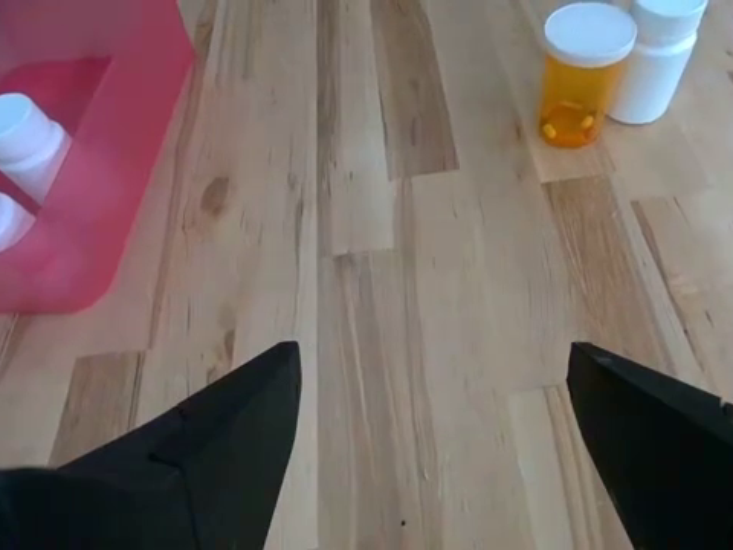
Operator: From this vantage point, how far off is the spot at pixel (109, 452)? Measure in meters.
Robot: 0.063 m
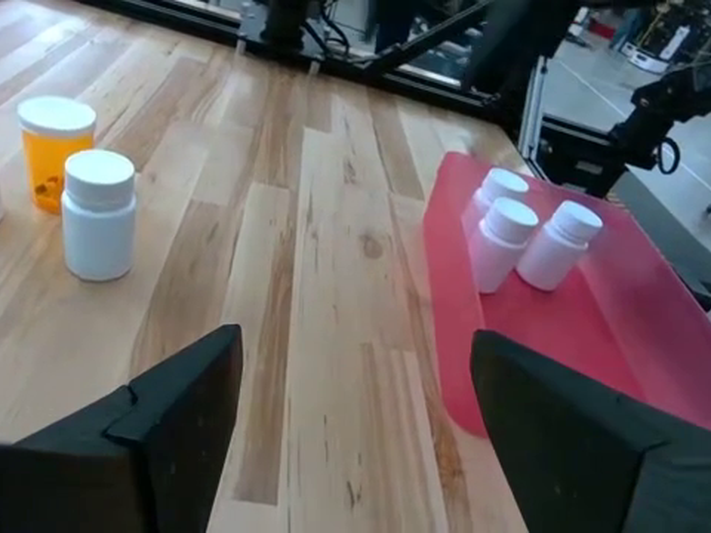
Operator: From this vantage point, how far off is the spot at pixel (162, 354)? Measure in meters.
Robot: 0.261 m
